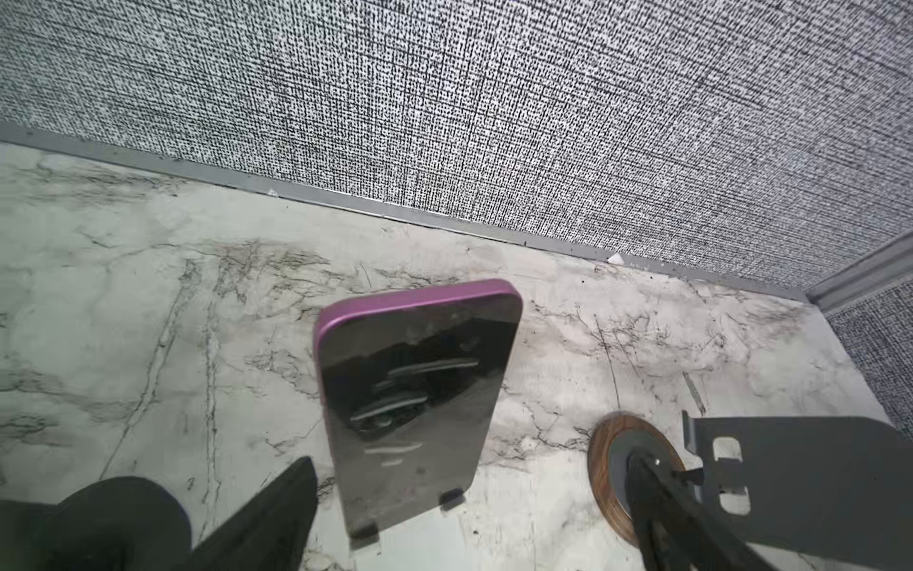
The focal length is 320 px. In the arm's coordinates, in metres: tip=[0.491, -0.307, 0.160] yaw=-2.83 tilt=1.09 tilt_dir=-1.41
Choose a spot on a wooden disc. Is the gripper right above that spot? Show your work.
Wooden disc: at (619, 423)
Where the gripper would land: (418, 499)
Offset right in the picture ≈ 0.181 m
Offset up in the picture ≈ 0.059 m
Picture right, in the arm's axes = (cos(yaw), sin(yaw)) = (cos(-2.83), sin(-2.83)) = (-0.952, -0.307)
Picture up, in the arm's axes = (-sin(yaw), cos(yaw)) = (0.307, -0.952)
Move = offset right * picture right + offset up * picture up = 0.181 * (-0.952, -0.307) + 0.059 * (0.307, -0.952) = (-0.154, -0.112) m
Target = tip + move = (0.491, -0.307) + (-0.154, -0.112) = (0.337, -0.419) m
Length of the move = sqrt((-0.154)^2 + (-0.112)^2) = 0.190 m
Lined up (within 0.02 m)? 0.190 >= 0.02, so no
